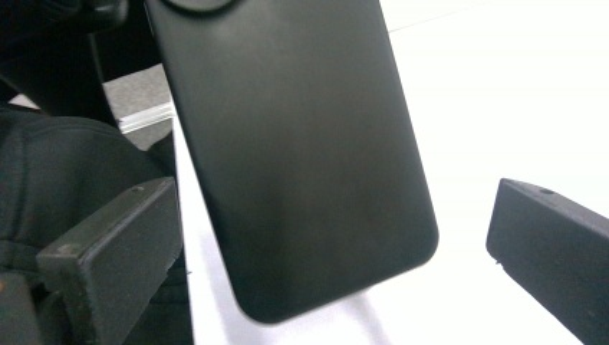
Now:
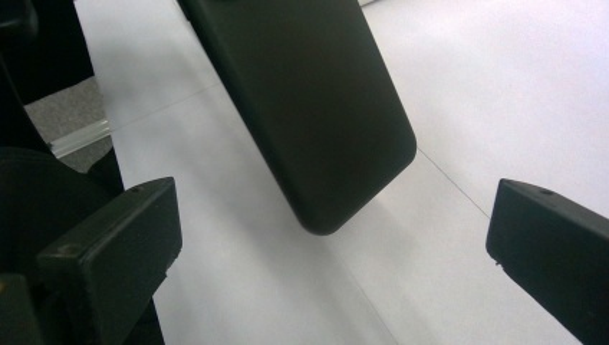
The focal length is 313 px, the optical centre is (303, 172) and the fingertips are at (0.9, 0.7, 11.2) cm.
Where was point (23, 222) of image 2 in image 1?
[88, 187]
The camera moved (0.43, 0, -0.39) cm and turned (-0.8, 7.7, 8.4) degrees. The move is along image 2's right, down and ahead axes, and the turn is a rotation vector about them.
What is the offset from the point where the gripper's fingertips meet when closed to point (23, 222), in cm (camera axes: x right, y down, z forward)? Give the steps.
Same point in image 1: (88, 187)
Lens distortion: small
Corrected for the turn = (88, 187) rotated by (0.8, -7.7, -8.4) degrees = (25, 222)
Shift in x = 25 - 23 = 2 px, too small to triangulate
Depth by eye ≈ 19.6 cm
Right of the camera ≈ -17.7 cm
Down from the camera ≈ 3.2 cm
Offset = (right, down, depth) - fingertips = (-17.7, 3.2, 19.6) - (0.9, 0.7, 11.2) = (-18.6, 2.5, 8.4) cm
Between the fingers? no
